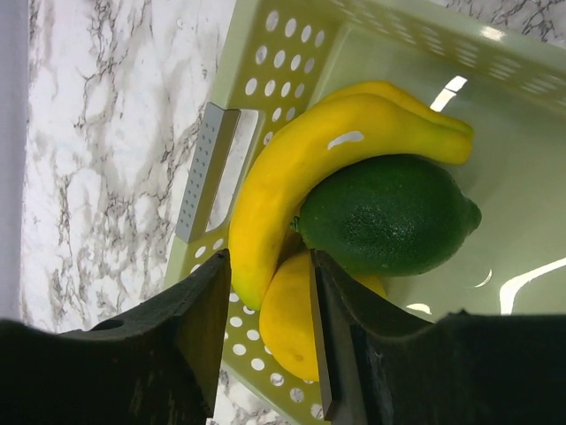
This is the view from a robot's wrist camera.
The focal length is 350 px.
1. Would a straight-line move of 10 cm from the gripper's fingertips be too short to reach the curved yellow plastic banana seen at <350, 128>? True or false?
false
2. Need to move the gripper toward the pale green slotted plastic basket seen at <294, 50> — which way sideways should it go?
right
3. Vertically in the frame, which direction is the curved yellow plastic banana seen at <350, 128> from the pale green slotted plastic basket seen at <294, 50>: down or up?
down
